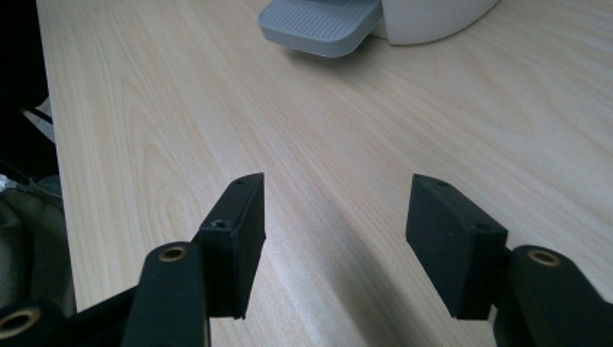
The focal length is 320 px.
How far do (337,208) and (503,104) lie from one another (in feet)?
0.307

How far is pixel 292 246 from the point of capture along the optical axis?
14.9 centimetres

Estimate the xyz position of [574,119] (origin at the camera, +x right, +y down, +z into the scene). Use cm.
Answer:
(11.7, -2.4, 13.6)

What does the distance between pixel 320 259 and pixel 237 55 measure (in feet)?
0.519

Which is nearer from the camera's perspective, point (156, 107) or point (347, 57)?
point (347, 57)

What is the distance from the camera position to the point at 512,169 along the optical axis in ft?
0.442

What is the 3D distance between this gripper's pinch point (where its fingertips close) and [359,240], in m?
0.040

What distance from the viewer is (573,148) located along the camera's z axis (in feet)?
0.430

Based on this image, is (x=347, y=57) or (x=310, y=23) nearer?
(x=310, y=23)

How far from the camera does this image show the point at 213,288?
2.86 inches

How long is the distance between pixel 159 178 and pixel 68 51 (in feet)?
0.714

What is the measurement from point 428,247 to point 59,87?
0.334 meters

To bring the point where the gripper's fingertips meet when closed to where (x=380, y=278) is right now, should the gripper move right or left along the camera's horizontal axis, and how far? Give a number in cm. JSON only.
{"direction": "right", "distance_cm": 2.2}

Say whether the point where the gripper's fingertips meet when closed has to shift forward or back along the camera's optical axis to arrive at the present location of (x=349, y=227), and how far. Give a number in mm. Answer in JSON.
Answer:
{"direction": "forward", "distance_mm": 32}

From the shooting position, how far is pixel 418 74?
0.563 feet

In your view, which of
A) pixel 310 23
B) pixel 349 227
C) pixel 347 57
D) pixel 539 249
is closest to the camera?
pixel 539 249

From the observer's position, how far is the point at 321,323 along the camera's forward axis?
0.130 meters

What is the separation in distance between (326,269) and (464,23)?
149 mm

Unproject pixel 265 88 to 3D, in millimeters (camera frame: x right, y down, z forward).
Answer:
(-26, -54, 201)

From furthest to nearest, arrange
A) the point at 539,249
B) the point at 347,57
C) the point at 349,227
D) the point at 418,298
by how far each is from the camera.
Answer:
the point at 347,57 → the point at 349,227 → the point at 418,298 → the point at 539,249

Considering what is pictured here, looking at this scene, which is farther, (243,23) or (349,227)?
(243,23)

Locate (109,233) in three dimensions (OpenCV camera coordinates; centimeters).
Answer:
(-11.8, 3.6, 18.7)

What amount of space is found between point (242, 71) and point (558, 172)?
7.29 inches

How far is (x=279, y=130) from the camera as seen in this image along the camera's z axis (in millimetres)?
182

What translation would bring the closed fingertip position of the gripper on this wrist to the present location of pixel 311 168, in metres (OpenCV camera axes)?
(-0.006, -0.009, 0.053)

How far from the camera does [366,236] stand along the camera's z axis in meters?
0.141

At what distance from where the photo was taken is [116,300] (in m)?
0.064
